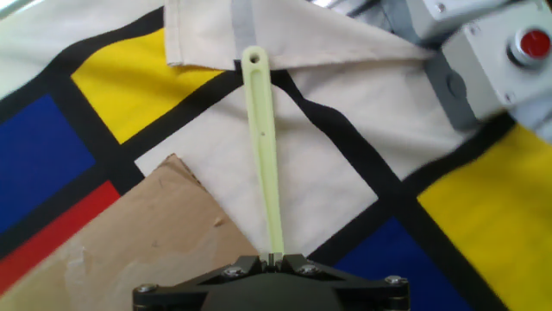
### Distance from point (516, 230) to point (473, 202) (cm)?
4.4 cm

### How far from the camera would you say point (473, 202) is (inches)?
13.7 in

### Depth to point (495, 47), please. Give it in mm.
290 mm

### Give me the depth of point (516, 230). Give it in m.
0.345 m

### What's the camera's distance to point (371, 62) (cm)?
36.0 cm

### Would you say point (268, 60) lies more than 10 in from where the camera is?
yes

